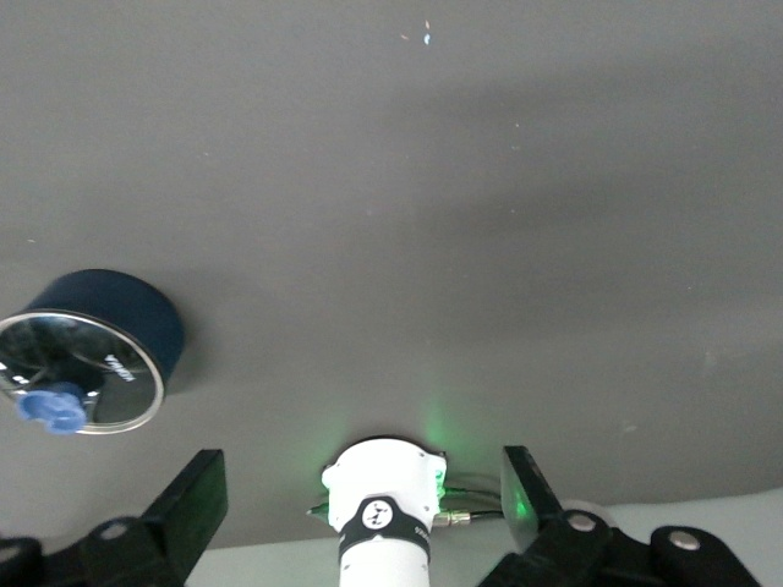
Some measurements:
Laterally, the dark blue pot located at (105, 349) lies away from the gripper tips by 11.1 inches to the left.
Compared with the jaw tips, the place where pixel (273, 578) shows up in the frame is lower.
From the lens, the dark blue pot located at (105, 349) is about 18.6 inches away.
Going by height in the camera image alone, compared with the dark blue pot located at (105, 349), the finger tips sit lower.
